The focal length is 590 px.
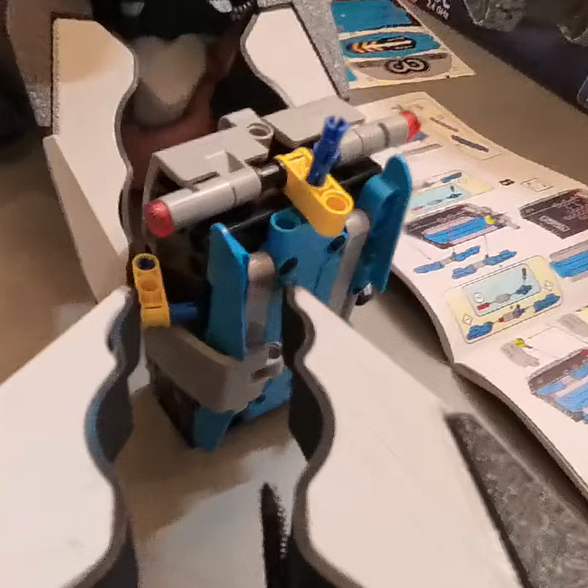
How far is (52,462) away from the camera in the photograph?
7.8 cm

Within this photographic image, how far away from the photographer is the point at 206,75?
0.224 metres

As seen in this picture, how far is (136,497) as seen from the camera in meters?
0.193

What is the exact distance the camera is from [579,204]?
1.047ft

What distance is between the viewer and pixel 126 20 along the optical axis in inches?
7.60

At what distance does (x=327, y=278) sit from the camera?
16.9 cm

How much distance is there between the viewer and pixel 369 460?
8.5cm

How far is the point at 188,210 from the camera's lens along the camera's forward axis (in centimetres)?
12.8

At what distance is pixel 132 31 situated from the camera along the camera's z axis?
0.661 feet
